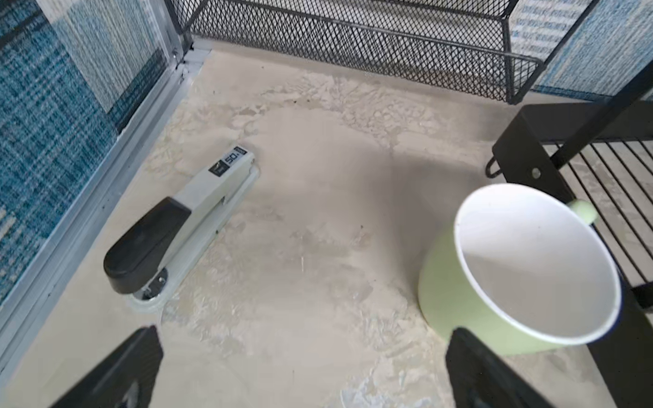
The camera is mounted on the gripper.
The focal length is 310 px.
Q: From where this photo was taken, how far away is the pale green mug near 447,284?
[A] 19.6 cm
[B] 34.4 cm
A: A
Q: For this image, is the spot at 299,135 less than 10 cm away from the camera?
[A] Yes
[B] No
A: B
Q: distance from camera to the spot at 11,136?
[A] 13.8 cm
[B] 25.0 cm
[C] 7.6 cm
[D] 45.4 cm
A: B
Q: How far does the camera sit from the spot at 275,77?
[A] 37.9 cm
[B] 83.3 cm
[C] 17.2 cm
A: A
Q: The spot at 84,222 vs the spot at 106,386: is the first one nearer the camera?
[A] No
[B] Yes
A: A
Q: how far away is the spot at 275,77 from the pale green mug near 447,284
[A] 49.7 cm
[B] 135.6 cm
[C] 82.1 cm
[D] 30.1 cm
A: D
